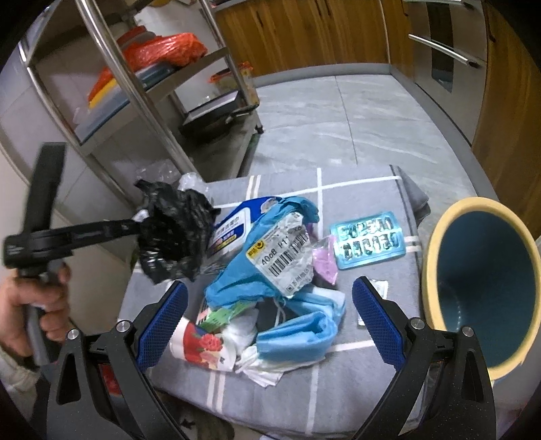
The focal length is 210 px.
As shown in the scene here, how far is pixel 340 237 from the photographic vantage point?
0.270 meters

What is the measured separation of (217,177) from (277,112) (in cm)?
64.6

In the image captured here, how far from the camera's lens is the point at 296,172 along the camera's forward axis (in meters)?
0.377

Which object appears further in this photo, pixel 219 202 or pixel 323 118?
pixel 323 118

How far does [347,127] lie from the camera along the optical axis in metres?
0.792

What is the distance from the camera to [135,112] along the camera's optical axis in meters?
0.307

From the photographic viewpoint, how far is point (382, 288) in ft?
0.704

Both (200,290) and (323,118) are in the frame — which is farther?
(323,118)

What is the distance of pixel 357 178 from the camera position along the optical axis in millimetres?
325

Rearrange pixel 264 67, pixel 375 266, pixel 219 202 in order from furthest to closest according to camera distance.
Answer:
pixel 264 67
pixel 219 202
pixel 375 266

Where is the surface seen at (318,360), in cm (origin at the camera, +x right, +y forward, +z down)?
(5.0, 18.7, 14.9)

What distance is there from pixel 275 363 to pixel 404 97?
1.329 metres

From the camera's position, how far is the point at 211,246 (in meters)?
0.288

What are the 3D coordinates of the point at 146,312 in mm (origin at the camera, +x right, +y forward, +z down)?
(-58, 77, 41)

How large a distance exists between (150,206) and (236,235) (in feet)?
0.368

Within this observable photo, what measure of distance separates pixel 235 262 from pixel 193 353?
128mm

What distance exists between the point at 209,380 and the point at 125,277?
56.6cm

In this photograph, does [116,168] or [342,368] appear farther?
[116,168]

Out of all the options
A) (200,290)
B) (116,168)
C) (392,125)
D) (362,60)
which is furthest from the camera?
(362,60)

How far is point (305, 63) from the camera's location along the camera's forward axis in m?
1.173

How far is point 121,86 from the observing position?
24.8cm

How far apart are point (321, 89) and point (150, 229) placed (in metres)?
1.329

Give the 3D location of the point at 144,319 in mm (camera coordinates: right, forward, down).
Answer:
(-57, 72, 42)
